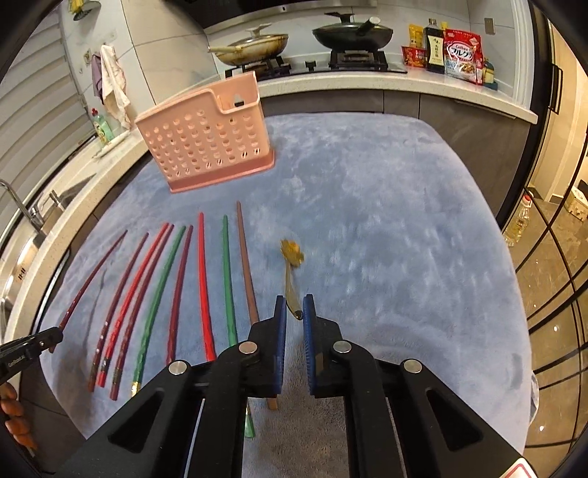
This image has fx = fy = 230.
sensor-to-point at <414, 345> distance - 5.8 inches
the point at <413, 141> ↔ the point at <148, 153> distance - 26.8 inches
the point at <249, 181> distance from viewpoint - 12.5 inches
